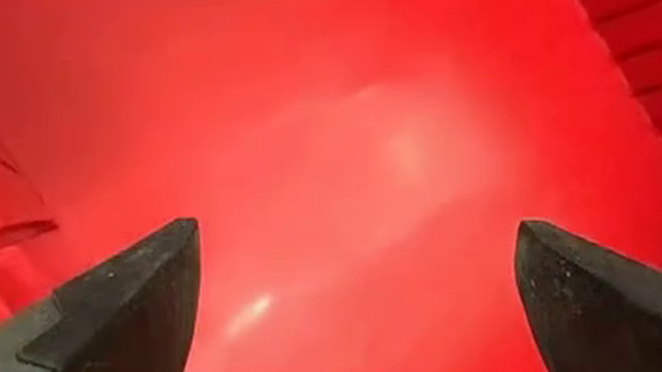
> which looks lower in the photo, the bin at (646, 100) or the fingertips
the fingertips
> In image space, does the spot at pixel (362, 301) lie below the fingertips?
yes
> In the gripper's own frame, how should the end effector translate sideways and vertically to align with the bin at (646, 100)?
right 17.5 cm, down 3.6 cm
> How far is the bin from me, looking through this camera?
approx. 32.8 cm
